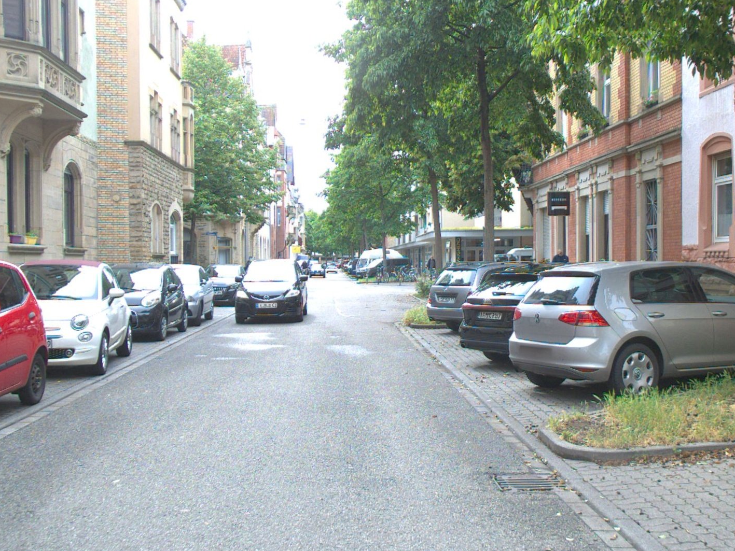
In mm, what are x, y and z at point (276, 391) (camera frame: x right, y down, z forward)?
(-1095, 1334, 10169)

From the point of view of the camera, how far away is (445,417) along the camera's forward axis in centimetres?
848

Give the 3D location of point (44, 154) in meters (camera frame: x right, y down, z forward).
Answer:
(-7.16, -2.56, 18.85)

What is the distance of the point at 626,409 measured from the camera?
288 inches

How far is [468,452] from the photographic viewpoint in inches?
273

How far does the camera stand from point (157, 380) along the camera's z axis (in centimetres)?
1113

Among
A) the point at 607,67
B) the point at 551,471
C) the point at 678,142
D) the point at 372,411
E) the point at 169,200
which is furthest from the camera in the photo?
the point at 169,200

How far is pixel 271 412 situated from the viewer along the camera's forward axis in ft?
28.8

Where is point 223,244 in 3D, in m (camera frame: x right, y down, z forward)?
(-10.29, -2.12, 60.41)

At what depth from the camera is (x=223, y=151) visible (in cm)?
4890

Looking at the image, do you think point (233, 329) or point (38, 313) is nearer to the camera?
point (38, 313)

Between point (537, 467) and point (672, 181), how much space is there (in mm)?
15797

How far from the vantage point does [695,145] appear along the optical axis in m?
19.2

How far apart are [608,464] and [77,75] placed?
51.7 feet

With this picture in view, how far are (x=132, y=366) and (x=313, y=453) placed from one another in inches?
255

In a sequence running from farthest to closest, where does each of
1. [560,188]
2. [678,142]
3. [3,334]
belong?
[560,188]
[678,142]
[3,334]

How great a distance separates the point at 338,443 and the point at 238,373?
4.70m

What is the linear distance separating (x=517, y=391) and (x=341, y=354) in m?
4.91

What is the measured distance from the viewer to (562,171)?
30.5 meters

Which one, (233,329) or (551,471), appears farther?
(233,329)

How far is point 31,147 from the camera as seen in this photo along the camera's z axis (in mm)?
18399

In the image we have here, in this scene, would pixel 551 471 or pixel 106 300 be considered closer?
pixel 551 471

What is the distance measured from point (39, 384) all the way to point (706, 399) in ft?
22.5
